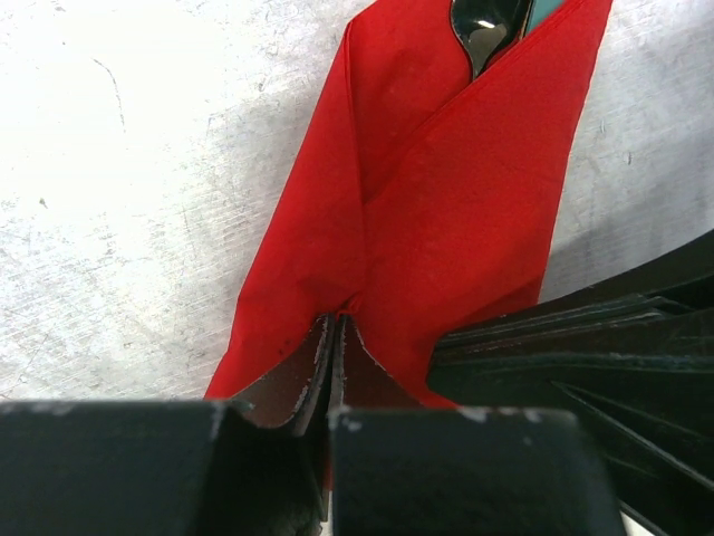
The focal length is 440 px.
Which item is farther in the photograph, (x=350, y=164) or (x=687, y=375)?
(x=350, y=164)

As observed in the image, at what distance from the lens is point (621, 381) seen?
0.105 meters

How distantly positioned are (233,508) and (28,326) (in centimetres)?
13.4

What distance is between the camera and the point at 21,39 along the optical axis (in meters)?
0.114

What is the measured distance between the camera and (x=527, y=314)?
12.8 cm

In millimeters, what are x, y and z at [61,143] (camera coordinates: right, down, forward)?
(-83, -37, 123)

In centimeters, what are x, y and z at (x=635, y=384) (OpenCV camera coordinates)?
(6.7, 2.7, 10.3)

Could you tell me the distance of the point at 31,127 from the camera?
4.74 inches

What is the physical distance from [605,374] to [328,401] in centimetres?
7.0

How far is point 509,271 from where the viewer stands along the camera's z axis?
151 mm

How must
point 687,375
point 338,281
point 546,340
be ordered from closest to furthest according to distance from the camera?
point 687,375
point 546,340
point 338,281

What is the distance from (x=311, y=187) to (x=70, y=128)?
0.228 ft

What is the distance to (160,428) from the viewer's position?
0.105 ft

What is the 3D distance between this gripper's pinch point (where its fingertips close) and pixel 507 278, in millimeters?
60

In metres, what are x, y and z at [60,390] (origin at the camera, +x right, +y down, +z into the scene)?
(-0.097, 0.039, 0.143)

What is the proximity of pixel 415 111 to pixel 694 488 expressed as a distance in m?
0.128

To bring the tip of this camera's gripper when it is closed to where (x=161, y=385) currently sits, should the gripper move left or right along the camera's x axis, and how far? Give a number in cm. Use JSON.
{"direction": "left", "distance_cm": 6.1}

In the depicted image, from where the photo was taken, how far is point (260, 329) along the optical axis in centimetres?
13.8

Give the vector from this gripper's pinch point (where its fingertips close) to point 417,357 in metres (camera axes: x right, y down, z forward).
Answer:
(0.027, 0.013, 0.005)

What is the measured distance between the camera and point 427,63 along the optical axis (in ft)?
0.435

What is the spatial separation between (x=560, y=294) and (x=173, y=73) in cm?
15.3

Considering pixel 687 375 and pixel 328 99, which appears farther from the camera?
pixel 328 99

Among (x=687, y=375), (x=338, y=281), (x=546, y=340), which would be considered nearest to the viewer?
(x=687, y=375)

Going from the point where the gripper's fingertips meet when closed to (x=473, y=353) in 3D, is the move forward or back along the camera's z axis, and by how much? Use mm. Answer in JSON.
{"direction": "back", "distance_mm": 21}

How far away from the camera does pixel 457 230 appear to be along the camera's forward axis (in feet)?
0.477

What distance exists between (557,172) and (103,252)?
14.8 centimetres

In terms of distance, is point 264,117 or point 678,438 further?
point 264,117
